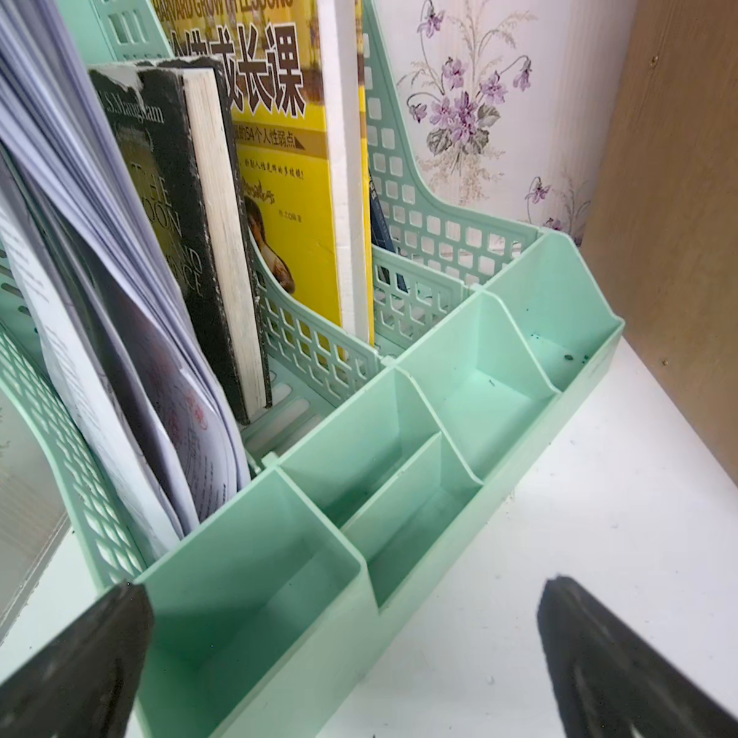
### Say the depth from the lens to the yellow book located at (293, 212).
Somewhere near 29.0 centimeters.

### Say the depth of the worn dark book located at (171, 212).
Somewhere near 26.1 centimeters.

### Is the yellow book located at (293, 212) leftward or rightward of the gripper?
It's left for the yellow book located at (293, 212).

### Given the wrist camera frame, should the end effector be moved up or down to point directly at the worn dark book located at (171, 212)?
It's up.

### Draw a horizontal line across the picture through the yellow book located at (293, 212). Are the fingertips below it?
Yes.

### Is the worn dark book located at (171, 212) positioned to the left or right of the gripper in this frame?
It's left for the worn dark book located at (171, 212).

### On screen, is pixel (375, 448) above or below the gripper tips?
In the image, pixel (375, 448) is above the gripper tips.

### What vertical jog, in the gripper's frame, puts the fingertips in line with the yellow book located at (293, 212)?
Offset is 4.6 centimeters up.

